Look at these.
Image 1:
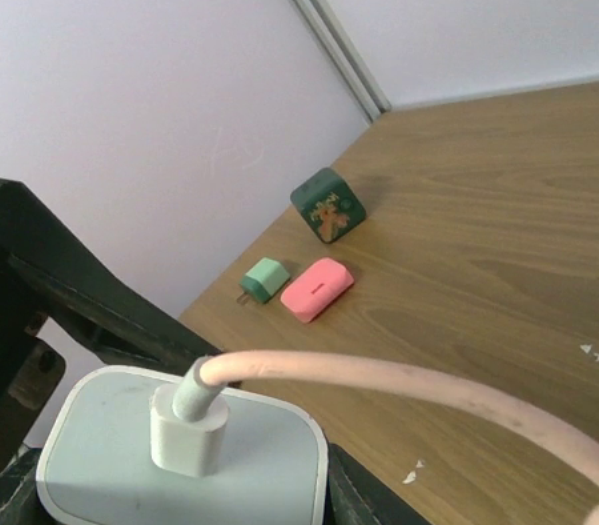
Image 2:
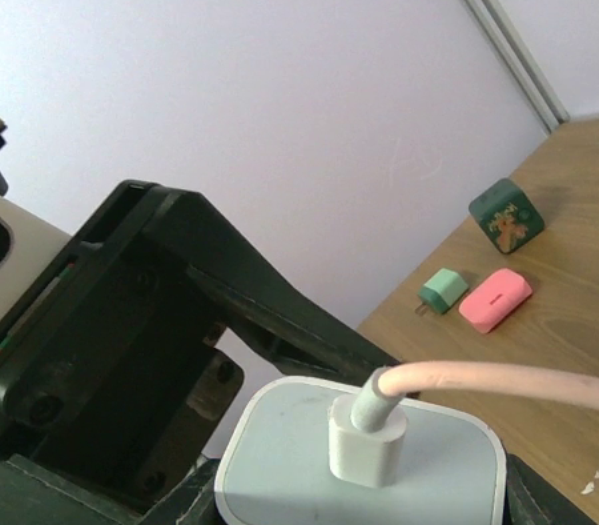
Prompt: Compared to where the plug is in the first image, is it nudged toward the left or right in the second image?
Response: Right.

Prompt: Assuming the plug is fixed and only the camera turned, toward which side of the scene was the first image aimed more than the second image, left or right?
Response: Right.

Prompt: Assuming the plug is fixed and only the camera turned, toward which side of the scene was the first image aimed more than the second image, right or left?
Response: Right.

